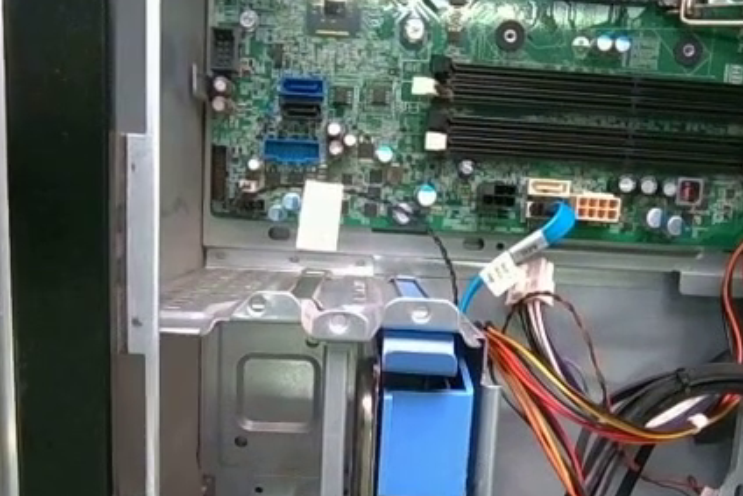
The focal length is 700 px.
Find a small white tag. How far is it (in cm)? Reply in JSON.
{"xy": [319, 214], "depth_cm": 23.1}
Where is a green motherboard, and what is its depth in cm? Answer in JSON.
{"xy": [475, 58], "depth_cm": 28.2}
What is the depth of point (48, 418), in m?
0.139
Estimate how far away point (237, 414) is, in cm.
31.6
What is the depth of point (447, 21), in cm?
27.9
